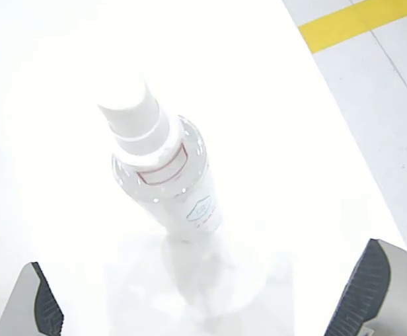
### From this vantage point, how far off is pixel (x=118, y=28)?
Approx. 27.9 centimeters

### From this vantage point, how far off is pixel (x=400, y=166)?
Approx. 84.9 centimeters

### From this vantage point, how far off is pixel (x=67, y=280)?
Approx. 21.5 centimeters

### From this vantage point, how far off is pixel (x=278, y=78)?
Approx. 24.8 centimeters

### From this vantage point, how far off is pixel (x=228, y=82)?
Approx. 25.1 centimeters

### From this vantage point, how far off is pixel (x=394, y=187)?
Approx. 83.1 centimeters

